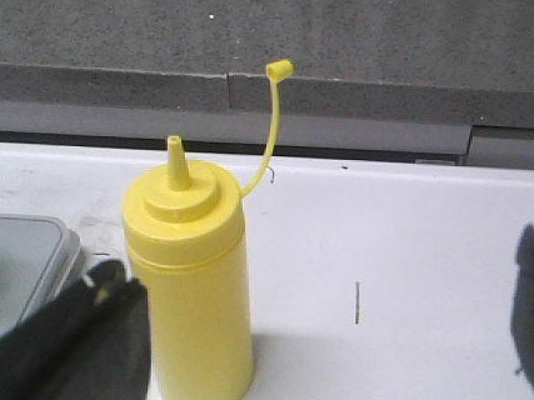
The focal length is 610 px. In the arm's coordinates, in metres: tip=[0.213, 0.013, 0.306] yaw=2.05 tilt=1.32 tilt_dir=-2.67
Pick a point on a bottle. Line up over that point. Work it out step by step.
Bottle: pixel (183, 208)
Spot straight below the gripper: below the image
Gap right in the image ≈ -0.068 m
Gap up in the image ≈ 0.146 m
Image right, in the arm's axes = (cos(yaw), sin(yaw)) = (cos(2.05), sin(2.05)) = (-0.461, 0.887)
Image up, in the arm's axes = (-sin(yaw), cos(yaw)) = (-0.887, -0.461)
Move = gap right × image right + gap up × image up = -0.068 × (-0.461, 0.887) + 0.146 × (-0.887, -0.461) = (-0.098, -0.128) m
Target = tip + move = (0.213, 0.013) + (-0.098, -0.128) = (0.115, -0.115) m
Length of the move = √((-0.098)² + (-0.128)²) = 0.161 m
Lined up to begin with (within 0.02 m)? 0.161 ≥ 0.02, so no
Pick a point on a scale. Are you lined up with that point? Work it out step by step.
Scale: pixel (24, 258)
Spot straight below the gripper: below the image
Gap right in the image ≈ -0.213 m
Gap up in the image ≈ 0.234 m
Image right, in the arm's axes = (cos(yaw), sin(yaw)) = (cos(2.05), sin(2.05)) = (-0.461, 0.887)
Image up, in the arm's axes = (-sin(yaw), cos(yaw)) = (-0.887, -0.461)
Move = gap right × image right + gap up × image up = -0.213 × (-0.461, 0.887) + 0.234 × (-0.887, -0.461) = (-0.109, -0.297) m
Target = tip + move = (0.213, 0.013) + (-0.109, -0.297) = (0.104, -0.284) m
Length of the move = √((-0.109)² + (-0.297)²) = 0.316 m
Lined up (within 0.02 m)? 0.316 ≥ 0.02, so no
